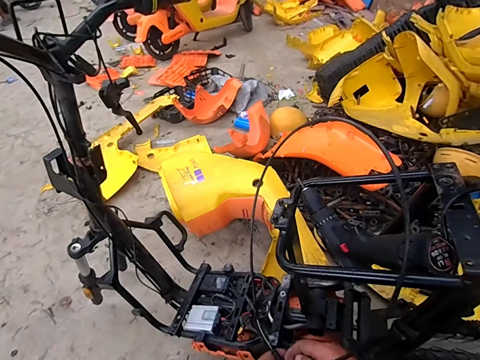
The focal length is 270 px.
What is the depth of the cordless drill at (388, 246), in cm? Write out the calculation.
Opposite edges: (302, 202), (457, 260)
Real span ≈ 26.1 cm
Apparent span = √((457 - 302)² + (260 - 202)²) = 165 px
Distance = focal length × real span / apparent span = 270 × 26.1 / 165 = 42.7 cm
